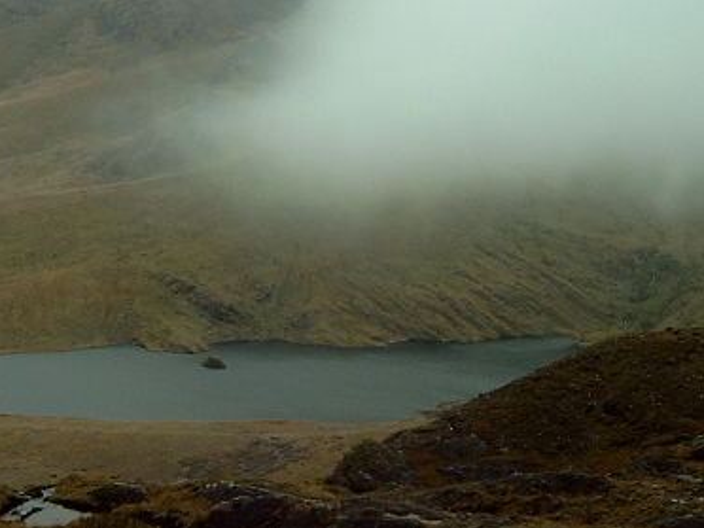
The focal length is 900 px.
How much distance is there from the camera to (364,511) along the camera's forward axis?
49089mm

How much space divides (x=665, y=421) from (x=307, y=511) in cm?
2438

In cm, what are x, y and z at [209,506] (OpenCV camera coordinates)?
(-949, 1605, 5811)

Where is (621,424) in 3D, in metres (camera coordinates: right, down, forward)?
(17.42, 10.62, 60.73)

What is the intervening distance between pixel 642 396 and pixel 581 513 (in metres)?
21.2

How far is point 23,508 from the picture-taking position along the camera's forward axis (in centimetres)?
6957

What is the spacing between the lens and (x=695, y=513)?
38.5 meters

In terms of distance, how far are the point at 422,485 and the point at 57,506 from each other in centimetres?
3013

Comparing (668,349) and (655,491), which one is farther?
(668,349)

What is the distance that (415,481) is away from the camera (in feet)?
201

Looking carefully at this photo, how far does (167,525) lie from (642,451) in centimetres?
2984

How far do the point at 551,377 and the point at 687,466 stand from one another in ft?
69.3

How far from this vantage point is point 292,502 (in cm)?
5408

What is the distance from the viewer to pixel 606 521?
4155 centimetres

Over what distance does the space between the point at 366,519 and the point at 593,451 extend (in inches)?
717

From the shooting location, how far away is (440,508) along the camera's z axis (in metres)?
50.8

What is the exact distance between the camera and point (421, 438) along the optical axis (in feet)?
219

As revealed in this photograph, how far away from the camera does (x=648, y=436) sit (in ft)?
192

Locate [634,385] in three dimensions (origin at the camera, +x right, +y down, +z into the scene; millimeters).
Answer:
(19364, 8503, 64539)
